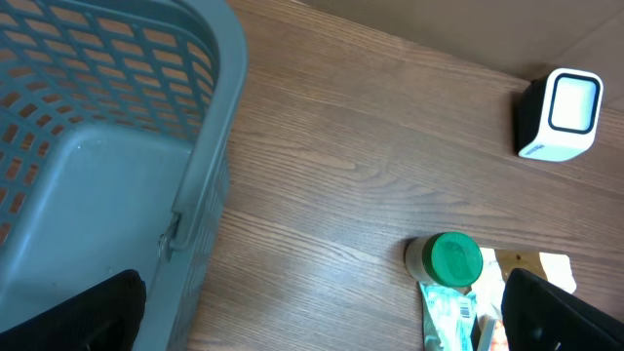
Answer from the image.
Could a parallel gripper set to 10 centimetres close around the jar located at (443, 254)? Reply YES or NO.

YES

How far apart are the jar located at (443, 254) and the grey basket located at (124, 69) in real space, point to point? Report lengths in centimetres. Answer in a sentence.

A straight line from the jar located at (443, 254) to the grey basket located at (124, 69) would be 38.9 centimetres long.

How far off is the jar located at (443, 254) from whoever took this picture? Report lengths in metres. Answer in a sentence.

The depth of the jar located at (443, 254) is 0.376 metres.

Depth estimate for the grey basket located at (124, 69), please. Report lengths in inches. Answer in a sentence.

Along the camera's viewing axis, the grey basket located at (124, 69) is 11.3 inches out.

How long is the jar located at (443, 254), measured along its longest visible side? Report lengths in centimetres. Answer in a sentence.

In the real world, the longest dimension of the jar located at (443, 254) is about 9.8 centimetres.

